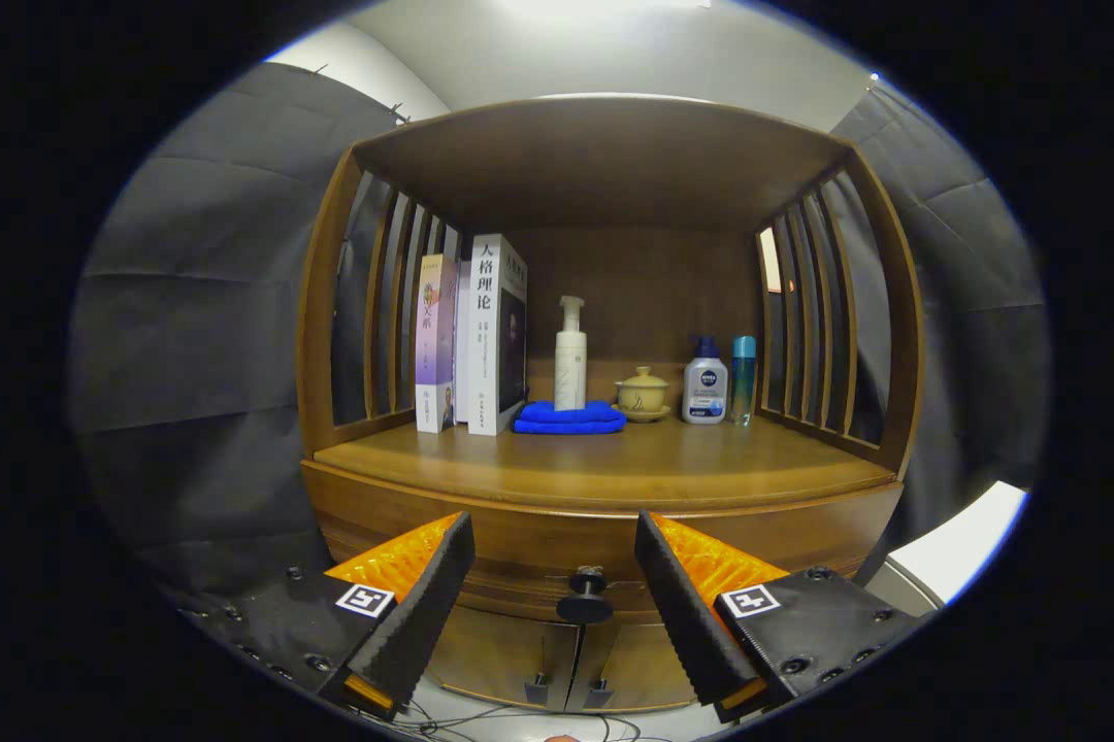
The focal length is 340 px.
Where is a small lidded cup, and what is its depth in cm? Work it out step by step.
Pixel: (643, 394)
Edge pixels: (617, 395), (668, 393)
Size in pixels = √((668 − 617)² + (395 − 393)²) = 51 px
Real size ≈ 7.0 cm
Distance = focal length × real size ÷ size in pixels = 340 × 7.0 ÷ 51 = 46.7 cm
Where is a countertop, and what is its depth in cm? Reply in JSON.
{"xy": [607, 459], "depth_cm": 30.1}
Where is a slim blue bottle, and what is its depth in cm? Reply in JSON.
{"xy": [743, 379], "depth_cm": 43.3}
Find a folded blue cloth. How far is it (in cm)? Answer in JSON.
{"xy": [570, 416], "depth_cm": 39.6}
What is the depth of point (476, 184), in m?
0.370
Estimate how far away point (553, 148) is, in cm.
29.0
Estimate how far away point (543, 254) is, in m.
0.542
